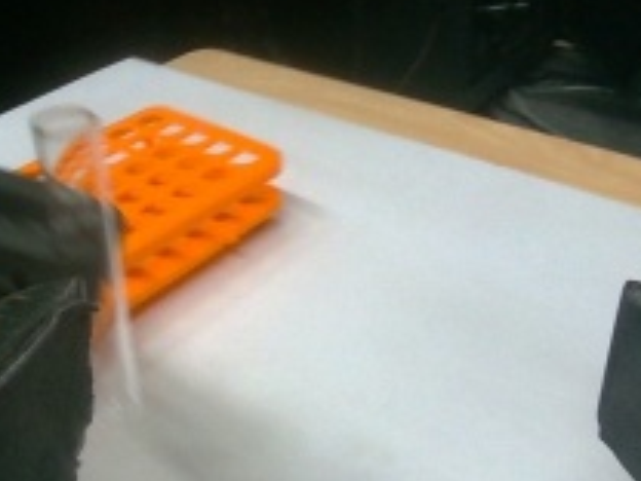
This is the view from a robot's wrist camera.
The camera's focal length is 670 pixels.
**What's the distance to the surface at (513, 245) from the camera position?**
About 39.6 cm.

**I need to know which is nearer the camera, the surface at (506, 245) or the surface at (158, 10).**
The surface at (506, 245).

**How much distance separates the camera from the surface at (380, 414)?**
About 29.7 cm.

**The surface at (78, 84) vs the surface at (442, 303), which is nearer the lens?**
The surface at (442, 303).

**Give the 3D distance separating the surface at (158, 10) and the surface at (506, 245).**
About 129.4 cm.

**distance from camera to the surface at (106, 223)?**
About 16.3 cm.

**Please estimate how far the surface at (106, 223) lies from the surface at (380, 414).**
About 17.6 cm.

